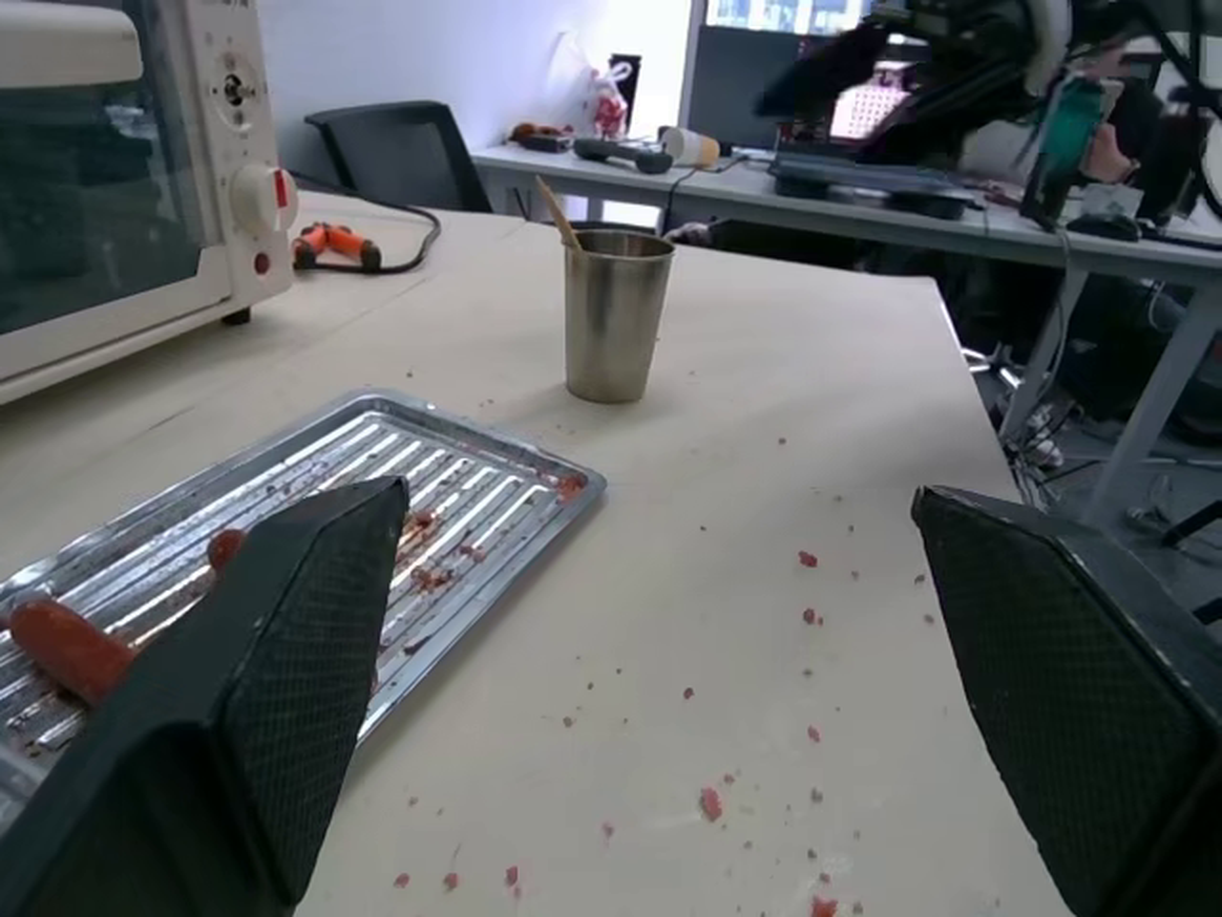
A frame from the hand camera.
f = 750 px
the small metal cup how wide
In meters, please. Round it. 0.05 m
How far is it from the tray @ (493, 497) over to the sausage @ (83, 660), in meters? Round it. 0.16 m
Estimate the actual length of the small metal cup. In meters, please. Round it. 0.10 m
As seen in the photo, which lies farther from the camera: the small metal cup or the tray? The small metal cup
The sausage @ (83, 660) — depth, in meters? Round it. 0.22 m
